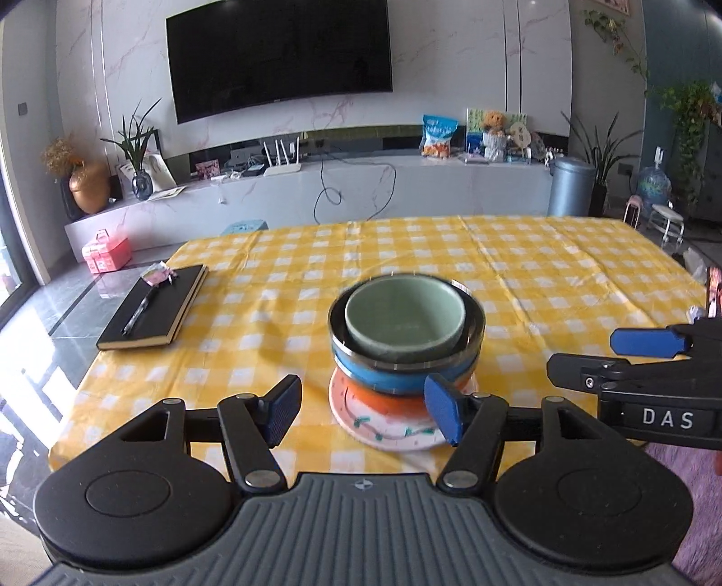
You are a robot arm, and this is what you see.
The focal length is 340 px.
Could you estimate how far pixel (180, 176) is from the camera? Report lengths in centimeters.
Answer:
Somewhere near 182.6 centimeters.
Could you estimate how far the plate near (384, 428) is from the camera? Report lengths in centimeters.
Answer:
Somewhere near 29.2 centimeters.
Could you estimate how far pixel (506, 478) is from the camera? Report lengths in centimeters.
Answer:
Somewhere near 5.7 centimeters.
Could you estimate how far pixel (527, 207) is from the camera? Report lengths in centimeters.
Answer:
Somewhere near 174.0 centimeters.
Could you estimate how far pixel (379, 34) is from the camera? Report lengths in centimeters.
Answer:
Somewhere near 132.6 centimeters.
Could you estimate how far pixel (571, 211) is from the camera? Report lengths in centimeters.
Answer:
Somewhere near 153.8 centimeters.
